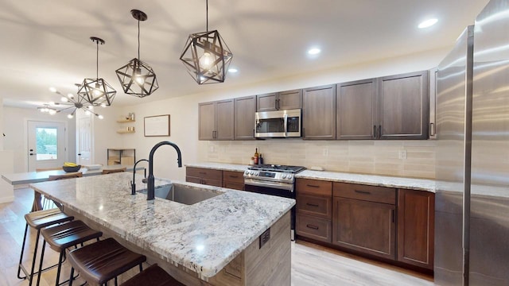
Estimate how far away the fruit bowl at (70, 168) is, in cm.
338.7
